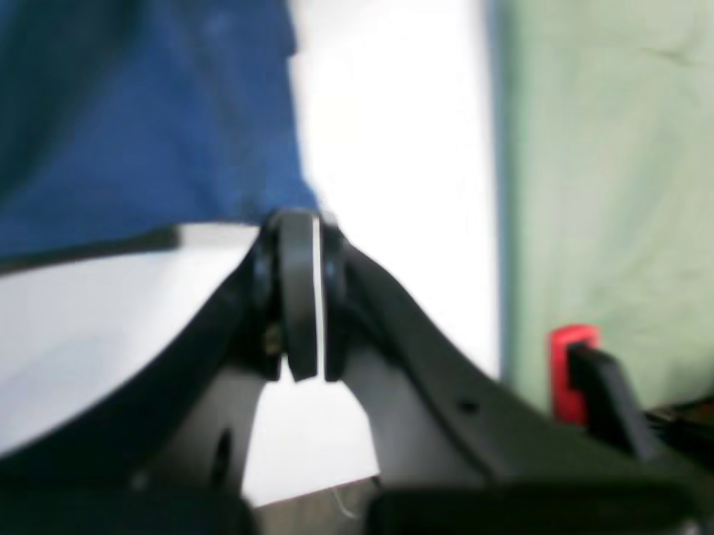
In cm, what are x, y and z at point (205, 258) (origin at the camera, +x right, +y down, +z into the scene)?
(-6.4, -0.4, 16.7)

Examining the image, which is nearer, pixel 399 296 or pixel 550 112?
pixel 399 296

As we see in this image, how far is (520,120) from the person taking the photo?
0.706 feet

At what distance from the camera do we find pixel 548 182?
0.22 meters

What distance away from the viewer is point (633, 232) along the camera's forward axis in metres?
0.27

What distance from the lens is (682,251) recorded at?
0.29 metres

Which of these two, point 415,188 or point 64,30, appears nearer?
point 64,30

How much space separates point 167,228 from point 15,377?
8.0 cm

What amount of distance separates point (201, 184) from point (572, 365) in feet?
0.71

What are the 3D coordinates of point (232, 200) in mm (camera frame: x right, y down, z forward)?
(-49, -26, 155)

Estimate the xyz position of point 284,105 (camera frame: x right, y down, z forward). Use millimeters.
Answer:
(-31, -68, 168)

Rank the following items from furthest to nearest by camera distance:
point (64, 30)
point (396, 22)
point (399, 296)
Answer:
point (396, 22) → point (64, 30) → point (399, 296)

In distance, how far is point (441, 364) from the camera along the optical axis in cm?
6.8

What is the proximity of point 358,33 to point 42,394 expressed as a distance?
0.667 ft

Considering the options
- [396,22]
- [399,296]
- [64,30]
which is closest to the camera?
[399,296]

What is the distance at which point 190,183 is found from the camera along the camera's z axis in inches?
5.91

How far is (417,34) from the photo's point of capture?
20.0 cm

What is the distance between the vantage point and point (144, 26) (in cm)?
14.6

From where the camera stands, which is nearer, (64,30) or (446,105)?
(64,30)

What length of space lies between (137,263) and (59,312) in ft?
0.11

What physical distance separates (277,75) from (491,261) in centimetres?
14.3

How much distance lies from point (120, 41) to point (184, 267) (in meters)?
0.09

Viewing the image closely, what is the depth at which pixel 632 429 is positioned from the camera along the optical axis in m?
0.22
